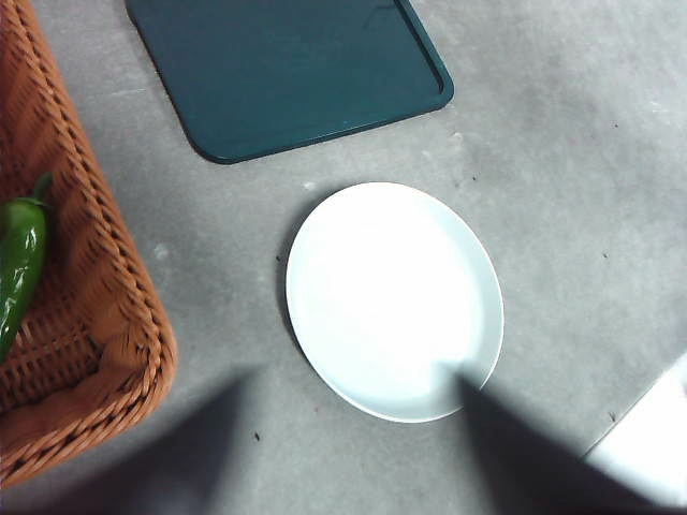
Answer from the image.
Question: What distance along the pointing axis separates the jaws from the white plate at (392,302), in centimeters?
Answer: 24.3 cm.

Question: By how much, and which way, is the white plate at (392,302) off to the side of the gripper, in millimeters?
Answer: Right: 31 mm.

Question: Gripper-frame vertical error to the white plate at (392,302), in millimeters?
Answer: Down: 96 mm.

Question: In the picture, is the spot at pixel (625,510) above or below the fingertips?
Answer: Below.

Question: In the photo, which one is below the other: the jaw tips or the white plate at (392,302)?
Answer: The jaw tips.

